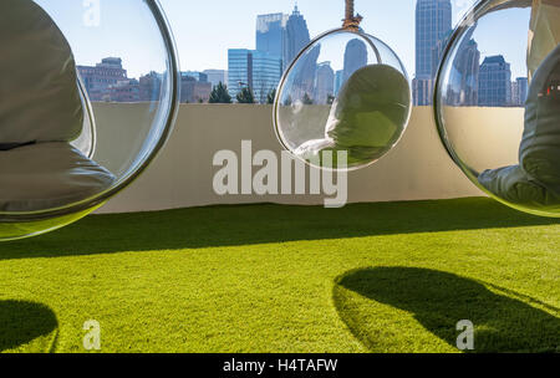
Let me know the length of the white cushion seen at [365, 116]. (in metres)
Looks like 0.85 m.
So how far away from us is the white cushion seen at [365, 116] in this picture, in metres?
It's about 4.97 m away.
